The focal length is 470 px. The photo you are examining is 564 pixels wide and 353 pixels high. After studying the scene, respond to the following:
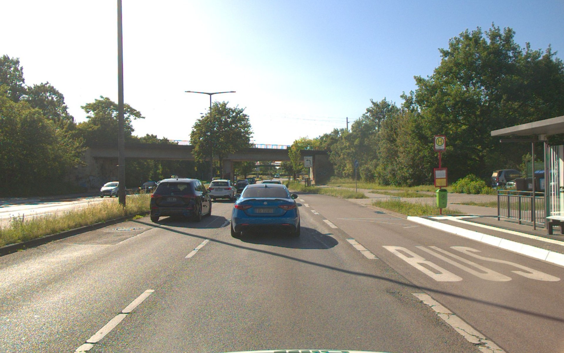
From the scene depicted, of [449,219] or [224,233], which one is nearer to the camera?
[224,233]

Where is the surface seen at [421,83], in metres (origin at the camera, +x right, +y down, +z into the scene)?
(12.02, -7.59, 42.18)

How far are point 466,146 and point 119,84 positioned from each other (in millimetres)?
28563

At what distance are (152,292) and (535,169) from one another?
10.9 meters

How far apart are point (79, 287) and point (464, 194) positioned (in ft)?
101

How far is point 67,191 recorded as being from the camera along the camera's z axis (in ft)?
179

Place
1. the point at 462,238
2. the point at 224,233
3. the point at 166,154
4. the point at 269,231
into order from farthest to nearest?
the point at 166,154, the point at 224,233, the point at 462,238, the point at 269,231

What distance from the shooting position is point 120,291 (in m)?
6.58

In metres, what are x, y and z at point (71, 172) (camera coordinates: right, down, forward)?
(-27.18, -0.13, 60.05)

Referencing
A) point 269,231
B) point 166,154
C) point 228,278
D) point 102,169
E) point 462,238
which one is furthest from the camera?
point 166,154

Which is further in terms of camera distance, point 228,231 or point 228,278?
point 228,231

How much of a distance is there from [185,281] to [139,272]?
4.00 feet

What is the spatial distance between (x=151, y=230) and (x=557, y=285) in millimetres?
11250

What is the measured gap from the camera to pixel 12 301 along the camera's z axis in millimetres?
6051

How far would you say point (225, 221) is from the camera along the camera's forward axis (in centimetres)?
1781

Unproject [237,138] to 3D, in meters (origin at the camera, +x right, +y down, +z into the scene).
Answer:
(-6.30, -4.24, 60.49)

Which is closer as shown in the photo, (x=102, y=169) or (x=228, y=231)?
(x=228, y=231)

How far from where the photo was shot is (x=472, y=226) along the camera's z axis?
14.4m

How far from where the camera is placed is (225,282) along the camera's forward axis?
741 cm

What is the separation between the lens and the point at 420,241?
12371 millimetres

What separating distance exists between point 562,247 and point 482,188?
2425 cm

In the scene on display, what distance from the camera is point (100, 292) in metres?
6.55

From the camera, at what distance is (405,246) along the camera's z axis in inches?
447
